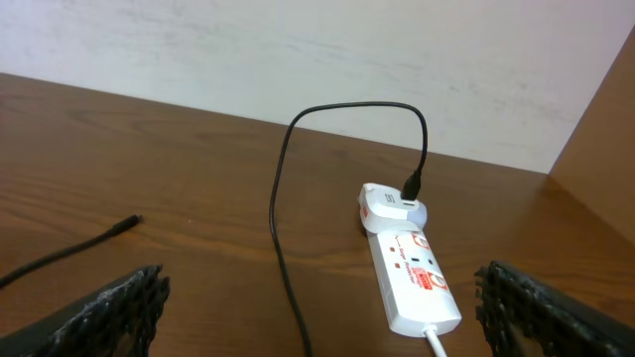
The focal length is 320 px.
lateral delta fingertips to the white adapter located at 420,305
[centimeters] Around 9.2 centimeters right.
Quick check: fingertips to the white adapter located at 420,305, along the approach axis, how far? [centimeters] Looks like 13.9 centimeters.
